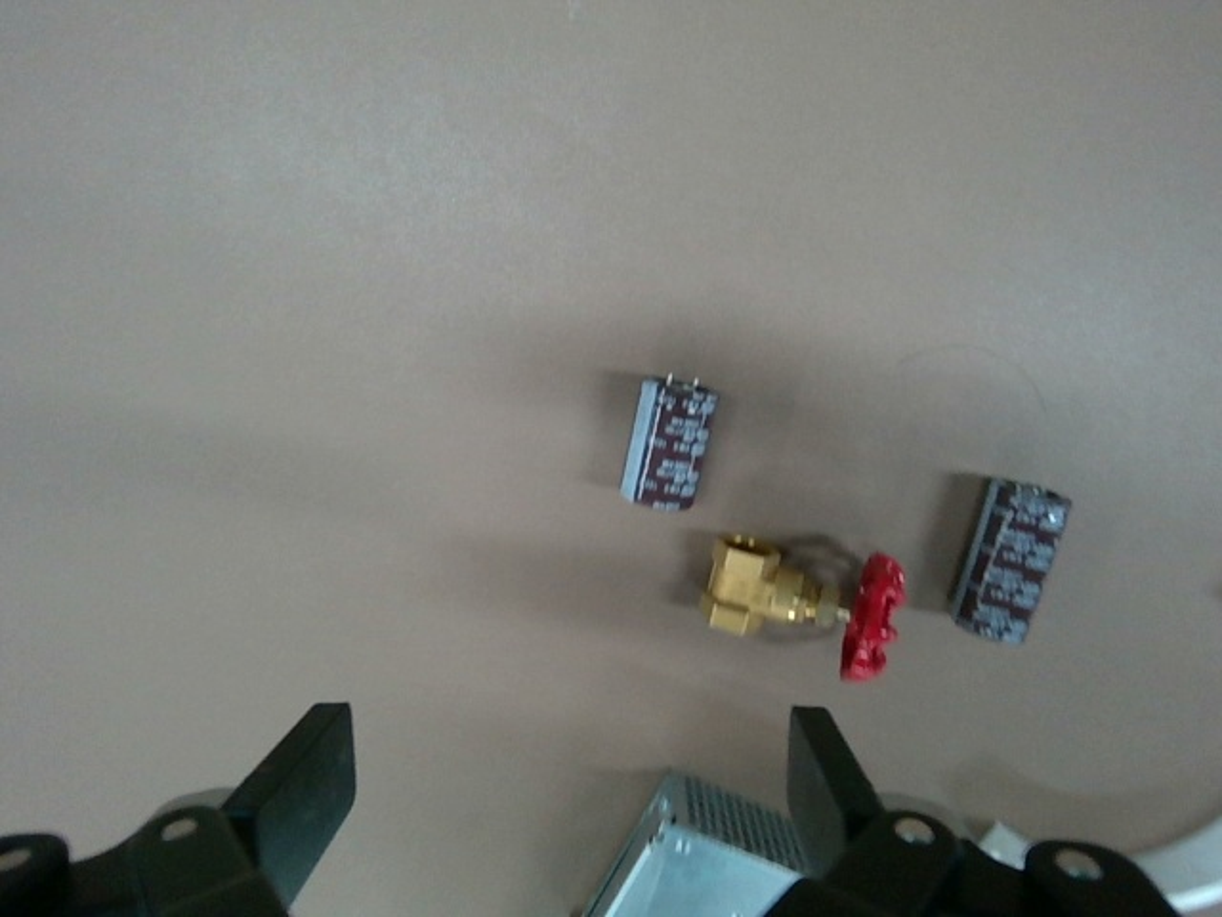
Question: Work out how long the cylindrical capacitor at (676, 409) is.
1. 2.8 centimeters
2. 4.8 centimeters
Answer: 2.

Question: Tell me how wide the cylindrical capacitor at (676, 409) is.
1. 4.7 centimeters
2. 2.7 centimeters
3. 1.6 centimeters
4. 0.9 centimeters
Answer: 2.

